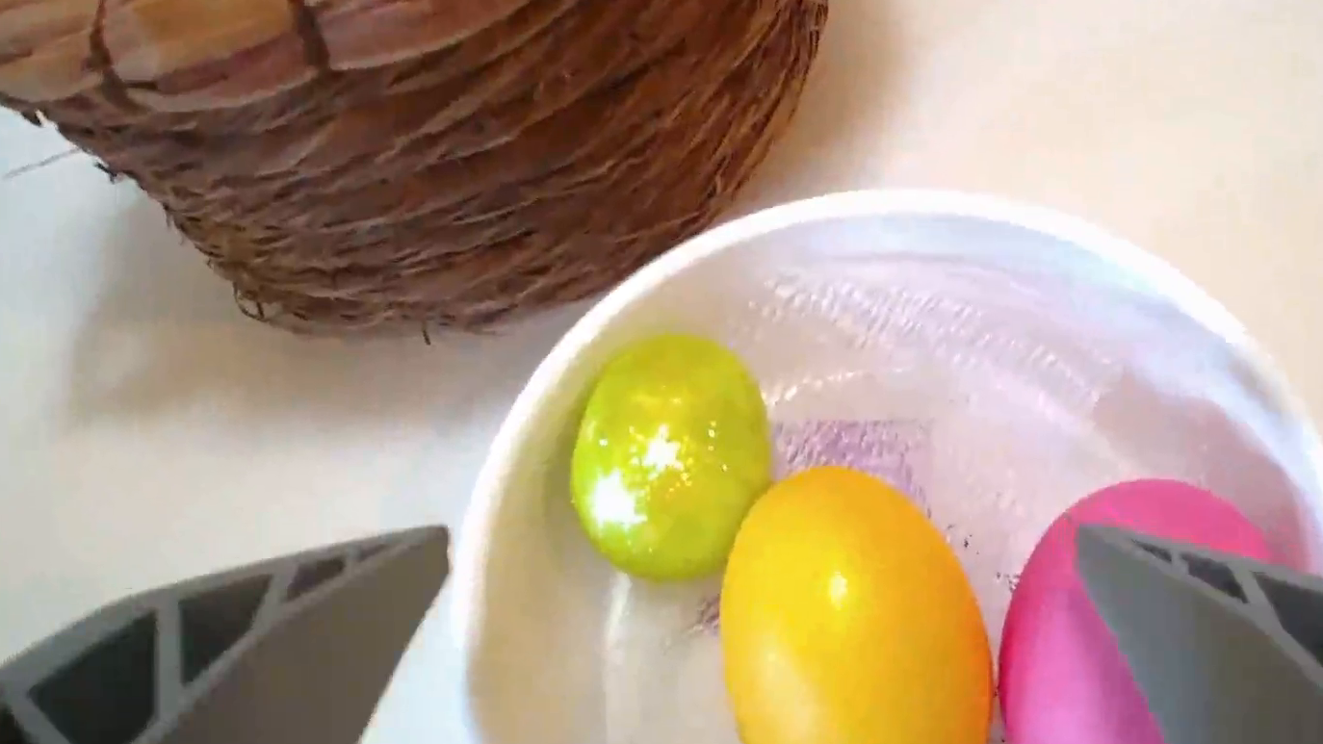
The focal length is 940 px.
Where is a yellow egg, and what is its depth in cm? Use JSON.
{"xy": [851, 630], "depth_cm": 13.0}
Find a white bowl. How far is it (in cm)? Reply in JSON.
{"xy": [1014, 359], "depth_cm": 18.4}
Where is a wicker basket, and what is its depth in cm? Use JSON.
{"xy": [449, 88], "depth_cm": 16.6}
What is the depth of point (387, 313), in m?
0.23
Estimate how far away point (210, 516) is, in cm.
21.9
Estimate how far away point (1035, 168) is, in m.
0.25
